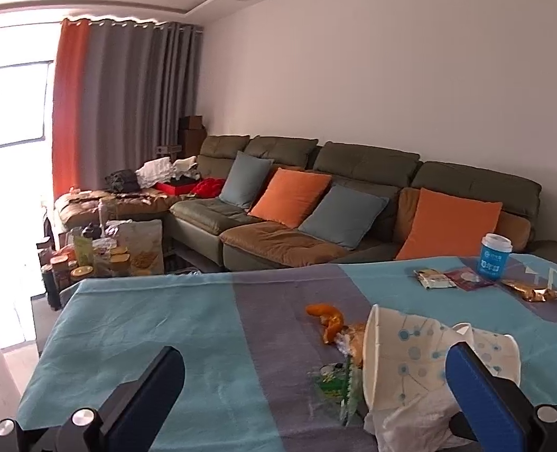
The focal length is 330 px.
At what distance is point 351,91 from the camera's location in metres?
2.194

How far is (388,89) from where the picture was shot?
1982 millimetres

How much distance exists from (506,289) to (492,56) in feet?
5.748

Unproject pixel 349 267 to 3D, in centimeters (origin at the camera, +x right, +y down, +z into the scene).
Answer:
(10.7, 6.2, 48.1)

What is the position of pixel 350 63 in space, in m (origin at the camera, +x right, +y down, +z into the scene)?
(0.504, -1.230, 2.172)

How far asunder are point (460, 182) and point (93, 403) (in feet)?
5.750

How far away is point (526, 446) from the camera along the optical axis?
0.143 feet

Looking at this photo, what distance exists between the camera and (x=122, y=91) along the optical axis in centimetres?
321.1

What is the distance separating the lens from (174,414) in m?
0.199

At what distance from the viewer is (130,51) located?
10.218 ft

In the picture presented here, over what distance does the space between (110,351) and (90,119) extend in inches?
144.19

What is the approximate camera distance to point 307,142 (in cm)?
232.6

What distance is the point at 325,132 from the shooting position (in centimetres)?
240.9

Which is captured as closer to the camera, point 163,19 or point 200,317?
point 200,317

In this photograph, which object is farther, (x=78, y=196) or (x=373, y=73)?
(x=78, y=196)

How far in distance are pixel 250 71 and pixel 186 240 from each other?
1.874m

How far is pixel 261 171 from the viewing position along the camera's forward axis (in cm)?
233.2

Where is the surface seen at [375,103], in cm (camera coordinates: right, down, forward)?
(64.9, -86.7, 206.9)

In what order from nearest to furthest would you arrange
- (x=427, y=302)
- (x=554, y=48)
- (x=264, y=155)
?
(x=427, y=302), (x=554, y=48), (x=264, y=155)

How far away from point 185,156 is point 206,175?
800 mm

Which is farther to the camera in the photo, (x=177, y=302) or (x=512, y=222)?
(x=512, y=222)

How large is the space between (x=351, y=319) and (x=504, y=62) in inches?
76.48

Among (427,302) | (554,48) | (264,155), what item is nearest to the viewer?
(427,302)
